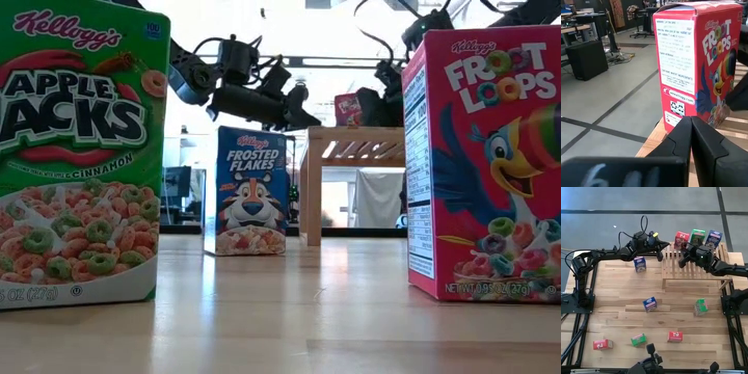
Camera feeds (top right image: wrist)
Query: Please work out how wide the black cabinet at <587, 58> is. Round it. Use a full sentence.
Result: The black cabinet at <587, 58> has a width of 0.6 meters.
